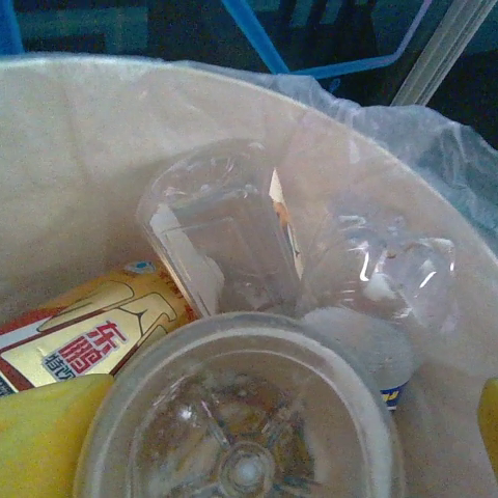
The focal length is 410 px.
The approach-axis offset between the TCP and the bin at pixel (67, 137) is 10.5 cm.
The sideways and vertical offset from the gripper's axis to the bin at pixel (67, 137) is 9.9 cm to the left and 3.7 cm up.
